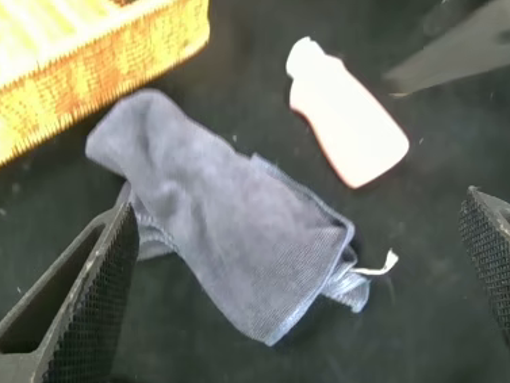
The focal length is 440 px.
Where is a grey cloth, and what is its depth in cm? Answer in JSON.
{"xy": [259, 236], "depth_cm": 24.4}
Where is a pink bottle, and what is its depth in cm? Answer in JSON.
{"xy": [360, 134], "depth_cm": 30.7}
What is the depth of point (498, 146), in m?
0.356
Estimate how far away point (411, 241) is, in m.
0.311
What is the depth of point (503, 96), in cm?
37.7
